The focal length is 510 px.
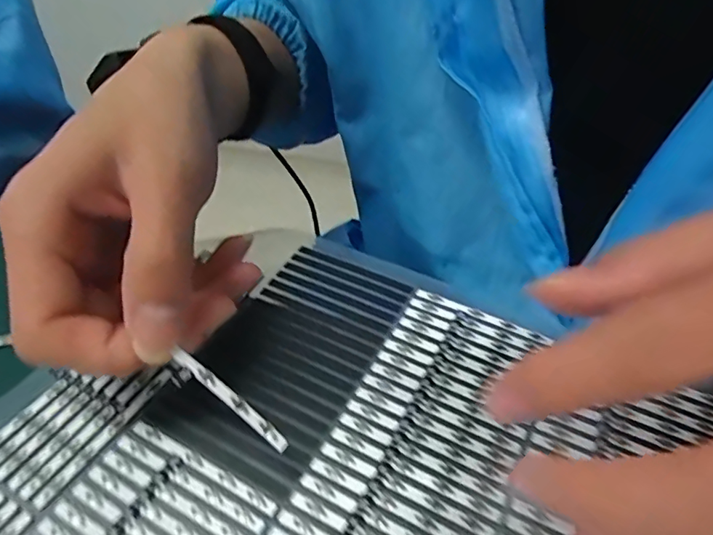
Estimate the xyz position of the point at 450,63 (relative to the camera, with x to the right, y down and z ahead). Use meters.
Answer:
(0.041, -0.088, 0.224)

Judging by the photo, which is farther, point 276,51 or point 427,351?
point 276,51

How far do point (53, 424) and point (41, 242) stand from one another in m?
0.070

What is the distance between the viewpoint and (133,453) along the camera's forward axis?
17.5cm

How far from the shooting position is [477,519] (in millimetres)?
163

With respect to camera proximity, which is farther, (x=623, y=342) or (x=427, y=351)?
(x=427, y=351)

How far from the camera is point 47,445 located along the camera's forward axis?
0.578ft

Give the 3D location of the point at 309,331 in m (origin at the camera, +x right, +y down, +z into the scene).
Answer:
(-0.020, 0.027, 0.222)

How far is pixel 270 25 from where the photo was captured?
12.94 inches

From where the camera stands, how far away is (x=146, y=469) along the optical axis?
0.558ft

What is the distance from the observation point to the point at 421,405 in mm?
194

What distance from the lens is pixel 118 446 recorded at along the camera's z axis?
176 millimetres

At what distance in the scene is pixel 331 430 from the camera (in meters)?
0.185

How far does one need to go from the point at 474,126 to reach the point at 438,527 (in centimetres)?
16.2

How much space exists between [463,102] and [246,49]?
0.437 feet

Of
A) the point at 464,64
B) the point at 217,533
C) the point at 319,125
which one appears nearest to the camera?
the point at 217,533

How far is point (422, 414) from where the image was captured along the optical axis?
0.625 feet

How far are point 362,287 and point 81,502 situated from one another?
0.139 meters

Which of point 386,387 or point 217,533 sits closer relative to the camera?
point 217,533

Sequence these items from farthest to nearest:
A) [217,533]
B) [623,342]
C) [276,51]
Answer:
[276,51] → [217,533] → [623,342]

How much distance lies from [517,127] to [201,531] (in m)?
0.196

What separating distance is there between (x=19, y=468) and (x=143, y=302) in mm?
74

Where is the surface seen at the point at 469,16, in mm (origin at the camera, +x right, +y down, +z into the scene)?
(46, -102, 212)
